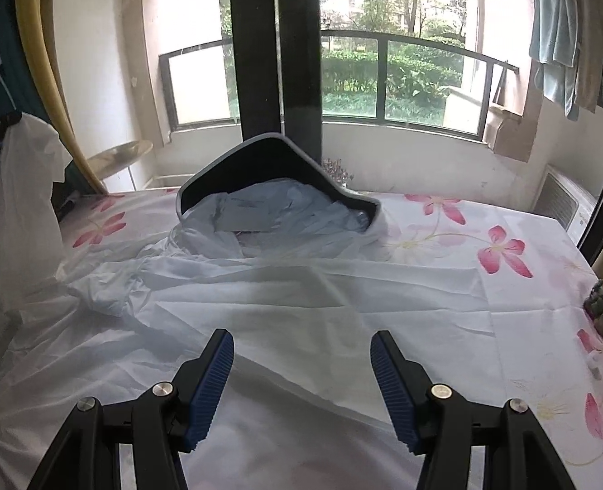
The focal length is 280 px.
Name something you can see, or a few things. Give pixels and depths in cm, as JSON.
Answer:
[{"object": "stiff dark-lined brim", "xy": [269, 164], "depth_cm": 37.9}]

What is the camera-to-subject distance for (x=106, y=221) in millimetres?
401

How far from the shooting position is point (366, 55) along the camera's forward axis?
140.5 centimetres

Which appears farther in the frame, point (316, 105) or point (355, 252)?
point (316, 105)

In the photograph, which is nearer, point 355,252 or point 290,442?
point 290,442

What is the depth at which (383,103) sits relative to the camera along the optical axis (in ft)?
5.233

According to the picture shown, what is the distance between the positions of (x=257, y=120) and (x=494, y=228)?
0.397m

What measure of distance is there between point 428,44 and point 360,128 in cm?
75.7

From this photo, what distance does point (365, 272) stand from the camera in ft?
0.917

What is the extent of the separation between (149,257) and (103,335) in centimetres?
12.5

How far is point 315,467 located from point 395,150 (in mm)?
1792

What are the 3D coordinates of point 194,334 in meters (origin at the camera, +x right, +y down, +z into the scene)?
(-0.098, 0.080, 0.233)

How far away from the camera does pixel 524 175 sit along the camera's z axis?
1472mm

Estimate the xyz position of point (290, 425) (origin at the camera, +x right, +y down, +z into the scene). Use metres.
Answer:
(-0.008, 0.126, 0.166)

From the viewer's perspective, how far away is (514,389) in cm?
15.7

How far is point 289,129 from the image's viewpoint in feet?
1.422

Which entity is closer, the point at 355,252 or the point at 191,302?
the point at 191,302

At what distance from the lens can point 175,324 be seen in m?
0.241
